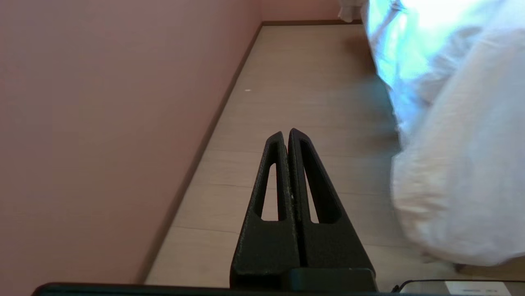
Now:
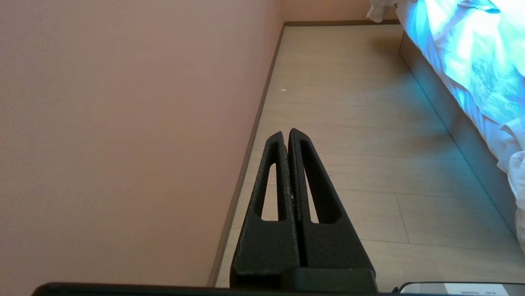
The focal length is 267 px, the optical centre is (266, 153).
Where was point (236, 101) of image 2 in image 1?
[177, 103]
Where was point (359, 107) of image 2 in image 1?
[318, 107]
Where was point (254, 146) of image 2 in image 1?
[208, 146]
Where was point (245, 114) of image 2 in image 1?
[195, 115]
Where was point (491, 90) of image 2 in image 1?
[401, 92]
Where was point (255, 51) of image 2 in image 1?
[210, 53]
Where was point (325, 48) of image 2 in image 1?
[296, 48]
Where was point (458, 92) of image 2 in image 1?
[391, 92]
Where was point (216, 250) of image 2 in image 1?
[150, 248]
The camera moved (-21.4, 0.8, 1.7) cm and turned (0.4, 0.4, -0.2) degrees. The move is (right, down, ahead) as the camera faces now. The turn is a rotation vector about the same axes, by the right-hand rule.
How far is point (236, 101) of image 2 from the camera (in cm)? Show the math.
In image 1: (177, 103)
Lens distortion: small
Without the rotation = (177, 103) rotated by (-0.4, -0.4, 0.2) degrees = (175, 104)
Shift in x = 175 − 236 = -61 px
Pixels from centre = 175 − 266 = -91 px
Depth = (focal length × move right − pixels from centre × move ahead) ÷ shift = (267 × (-21.4) − (-91) × 1.7) ÷ (-61) = (-5713.8 − (-154.7)) ÷ (-61) = -5559.1 ÷ (-61) = 91.1 cm
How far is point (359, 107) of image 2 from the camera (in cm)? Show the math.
In image 1: (318, 107)
Lens distortion: small
Without the rotation = (318, 107) rotated by (-0.4, -0.4, 0.2) degrees = (316, 109)
Shift in x = 316 − 359 = -43 px
Pixels from centre = 316 − 266 = 50 px
Depth = (focal length × move right − pixels from centre × move ahead) ÷ shift = (267 × (-21.4) − 50 × 1.7) ÷ (-43) = (-5713.8 − 85) ÷ (-43) = -5798.8 ÷ (-43) = 134.9 cm
